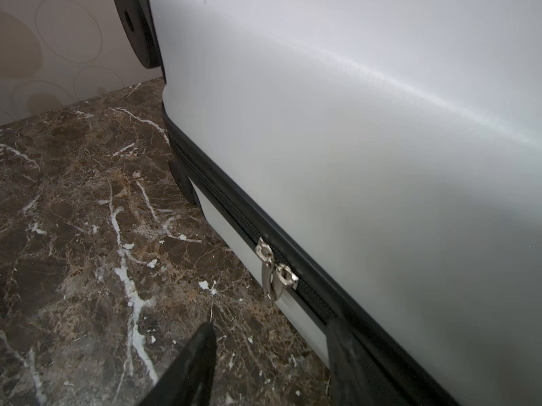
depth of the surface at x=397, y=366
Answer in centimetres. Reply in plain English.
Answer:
The camera sees the surface at x=397, y=366 at a depth of 8.4 cm.
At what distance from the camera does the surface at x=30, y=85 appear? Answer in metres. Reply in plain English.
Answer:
The surface at x=30, y=85 sits 0.458 m from the camera.
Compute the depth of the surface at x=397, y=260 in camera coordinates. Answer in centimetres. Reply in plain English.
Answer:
Seen from the camera, the surface at x=397, y=260 lies at a depth of 6.6 cm.
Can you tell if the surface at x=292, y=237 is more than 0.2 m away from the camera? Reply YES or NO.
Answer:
NO.
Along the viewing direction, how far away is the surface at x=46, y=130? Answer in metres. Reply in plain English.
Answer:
The estimated depth of the surface at x=46, y=130 from the camera is 0.403 m.
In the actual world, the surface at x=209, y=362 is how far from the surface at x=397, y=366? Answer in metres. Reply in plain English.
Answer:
The distance separating the surface at x=209, y=362 and the surface at x=397, y=366 is roughly 0.068 m.
